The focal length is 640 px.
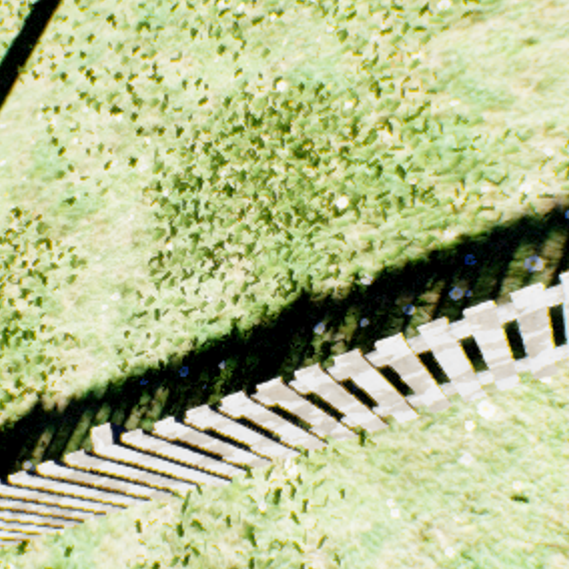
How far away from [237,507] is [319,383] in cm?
165

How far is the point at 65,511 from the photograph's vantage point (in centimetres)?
413

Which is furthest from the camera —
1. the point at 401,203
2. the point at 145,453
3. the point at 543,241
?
the point at 401,203

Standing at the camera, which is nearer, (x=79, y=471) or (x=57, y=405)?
(x=79, y=471)

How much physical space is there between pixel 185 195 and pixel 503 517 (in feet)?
11.3

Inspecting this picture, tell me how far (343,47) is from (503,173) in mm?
1829

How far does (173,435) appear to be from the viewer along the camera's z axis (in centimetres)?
329

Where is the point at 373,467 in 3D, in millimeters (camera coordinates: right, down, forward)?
(531, 1148, 4066)

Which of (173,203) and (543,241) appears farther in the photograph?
(173,203)

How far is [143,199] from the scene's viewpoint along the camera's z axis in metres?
5.79

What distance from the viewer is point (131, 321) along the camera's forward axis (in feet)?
17.3

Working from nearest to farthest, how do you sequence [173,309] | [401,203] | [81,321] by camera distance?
[401,203]
[173,309]
[81,321]

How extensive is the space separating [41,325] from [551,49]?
15.1 feet

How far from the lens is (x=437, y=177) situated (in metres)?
4.71

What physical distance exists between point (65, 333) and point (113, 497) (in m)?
1.87

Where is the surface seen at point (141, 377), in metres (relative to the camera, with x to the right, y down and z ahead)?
(-1.15, 0.74, 4.96)

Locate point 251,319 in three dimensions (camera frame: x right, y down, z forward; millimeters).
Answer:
(-274, 270, 4833)

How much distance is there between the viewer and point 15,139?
6.96 metres

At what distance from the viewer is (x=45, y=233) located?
6.06 m

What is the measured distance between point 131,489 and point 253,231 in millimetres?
2193

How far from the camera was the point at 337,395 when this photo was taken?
10.8 feet

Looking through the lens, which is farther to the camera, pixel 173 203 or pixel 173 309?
pixel 173 203

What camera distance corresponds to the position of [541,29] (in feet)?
16.0
